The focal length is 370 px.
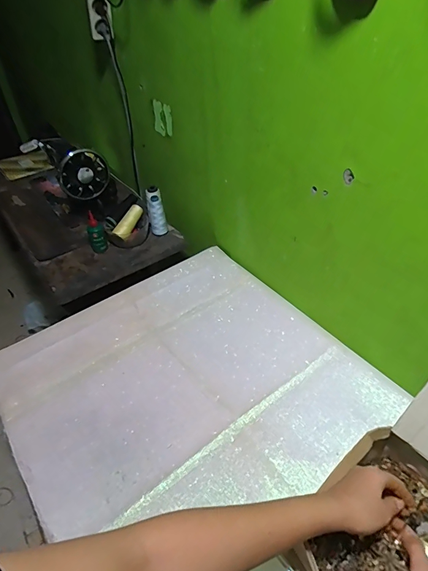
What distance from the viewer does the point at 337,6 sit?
0.478 meters

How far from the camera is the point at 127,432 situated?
64.1 centimetres

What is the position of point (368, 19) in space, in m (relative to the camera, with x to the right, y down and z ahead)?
(0.191, -0.327, 0.458)

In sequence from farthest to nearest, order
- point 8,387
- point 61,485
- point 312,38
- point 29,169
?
point 29,169 → point 8,387 → point 61,485 → point 312,38

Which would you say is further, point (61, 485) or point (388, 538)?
point (61, 485)

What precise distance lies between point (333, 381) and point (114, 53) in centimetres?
99.3

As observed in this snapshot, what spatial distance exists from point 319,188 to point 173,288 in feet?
1.375

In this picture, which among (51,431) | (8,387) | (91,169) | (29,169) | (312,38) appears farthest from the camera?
(29,169)

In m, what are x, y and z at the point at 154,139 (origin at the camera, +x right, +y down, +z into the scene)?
(-0.176, -0.436, 1.106)

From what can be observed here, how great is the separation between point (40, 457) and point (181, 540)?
397 mm

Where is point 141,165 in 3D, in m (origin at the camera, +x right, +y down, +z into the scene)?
(-0.237, -0.391, 1.212)

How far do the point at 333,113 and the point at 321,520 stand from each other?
0.541 meters

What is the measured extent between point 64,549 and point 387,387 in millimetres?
585

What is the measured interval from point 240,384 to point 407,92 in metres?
0.525

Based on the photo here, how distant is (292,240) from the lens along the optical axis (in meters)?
0.764

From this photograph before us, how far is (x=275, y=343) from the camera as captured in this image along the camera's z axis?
0.766 meters

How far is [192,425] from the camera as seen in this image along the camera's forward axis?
2.109 ft

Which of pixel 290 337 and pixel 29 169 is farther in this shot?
pixel 29 169

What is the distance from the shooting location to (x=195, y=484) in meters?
0.576

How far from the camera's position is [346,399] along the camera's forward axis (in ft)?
2.186

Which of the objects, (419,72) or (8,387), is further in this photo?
(8,387)

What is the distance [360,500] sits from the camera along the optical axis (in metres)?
0.404

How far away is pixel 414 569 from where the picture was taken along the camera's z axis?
39.9 centimetres
